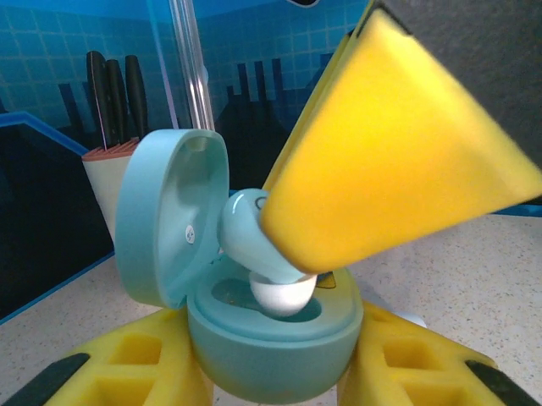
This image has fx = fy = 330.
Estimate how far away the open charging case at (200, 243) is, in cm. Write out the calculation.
Actual span ≈ 5.6 cm
Edges: (127, 166), (334, 384)
Span in pixels = sqrt((334 - 127)^2 + (384 - 166)^2) = 301 px
Depth = focal length * actual span / span in pixels = 330 * 5.6 / 301 = 6.1 cm
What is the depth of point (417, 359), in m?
0.066
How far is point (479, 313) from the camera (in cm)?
35.5
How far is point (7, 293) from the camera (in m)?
0.479
